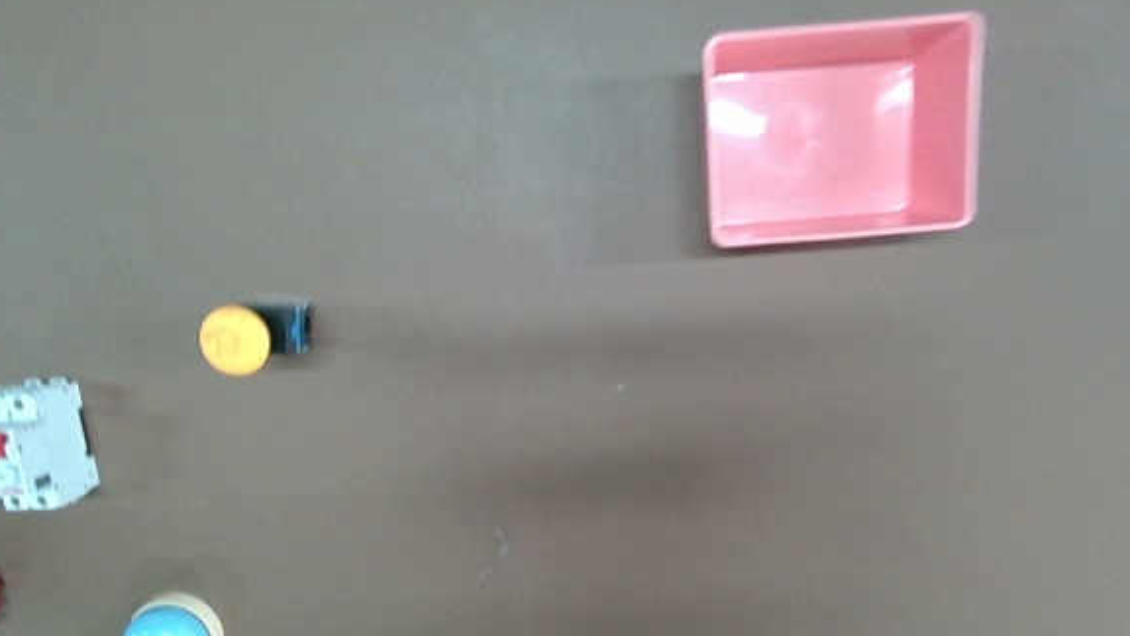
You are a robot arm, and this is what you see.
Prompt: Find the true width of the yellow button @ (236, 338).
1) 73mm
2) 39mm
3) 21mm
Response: 2) 39mm

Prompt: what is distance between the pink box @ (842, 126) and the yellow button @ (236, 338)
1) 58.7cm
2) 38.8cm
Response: 2) 38.8cm

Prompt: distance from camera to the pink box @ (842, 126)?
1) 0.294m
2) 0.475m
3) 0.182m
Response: 2) 0.475m

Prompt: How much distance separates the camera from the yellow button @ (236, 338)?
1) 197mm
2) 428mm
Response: 2) 428mm

